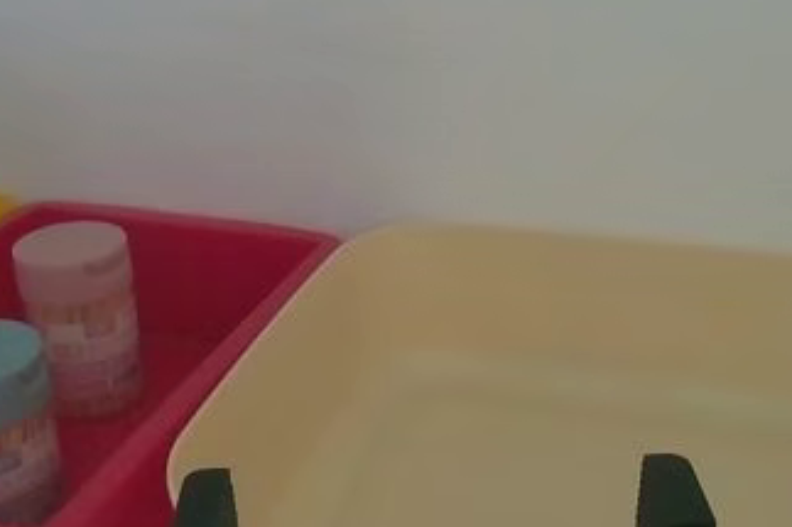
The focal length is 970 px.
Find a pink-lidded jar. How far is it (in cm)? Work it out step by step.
Location: (69, 268)
Edges: (66, 225), (98, 416)
Span in the image = √((98 - 66)² + (416 - 225)²) = 194 px
Actual span ≈ 8.8 cm
Depth = focal length · actual span / span in the image = 970 · 8.8 / 194 = 44.0 cm
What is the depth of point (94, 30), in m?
0.481
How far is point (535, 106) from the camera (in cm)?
43.9
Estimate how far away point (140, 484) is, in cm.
30.6
